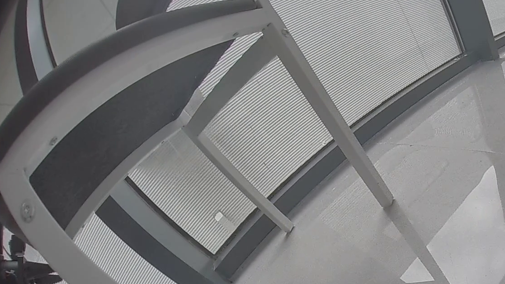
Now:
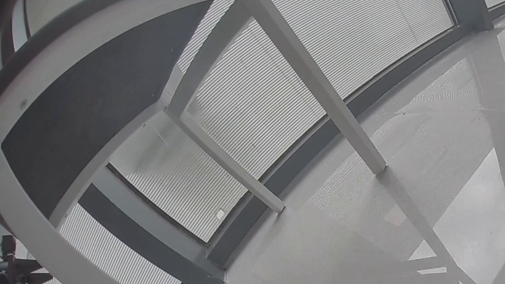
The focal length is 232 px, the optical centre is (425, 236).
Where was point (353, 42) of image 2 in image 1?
[364, 67]
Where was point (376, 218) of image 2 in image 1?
[383, 250]
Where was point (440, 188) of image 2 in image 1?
[442, 227]
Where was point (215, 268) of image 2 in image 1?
[222, 280]
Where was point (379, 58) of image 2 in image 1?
[388, 84]
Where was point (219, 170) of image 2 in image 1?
[230, 185]
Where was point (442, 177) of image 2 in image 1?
[445, 216]
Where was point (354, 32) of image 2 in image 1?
[365, 58]
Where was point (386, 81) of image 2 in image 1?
[394, 107]
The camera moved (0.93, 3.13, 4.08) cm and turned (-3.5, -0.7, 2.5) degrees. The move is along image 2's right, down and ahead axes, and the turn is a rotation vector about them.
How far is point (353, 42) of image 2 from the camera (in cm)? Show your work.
Match in image 1: (364, 67)
Lens distortion: too large to triangulate
Depth ≈ 67.8 cm
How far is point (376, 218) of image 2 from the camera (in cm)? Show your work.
Match in image 1: (383, 250)
Lens distortion: small
Corrected for the turn = (383, 250) rotated by (3.5, 0.7, -2.5) degrees = (386, 238)
Parallax in y = 238 − 218 = 20 px
Pixels from centre = 238 − 236 = 2 px
Depth = (focal length × move down − pixels from centre × move ahead) ÷ parallax = (232 × 3.13 − 2 × 4.08) ÷ 20 = (726.16 − 8.16) ÷ 20 = 718 ÷ 20 = 35.9 cm
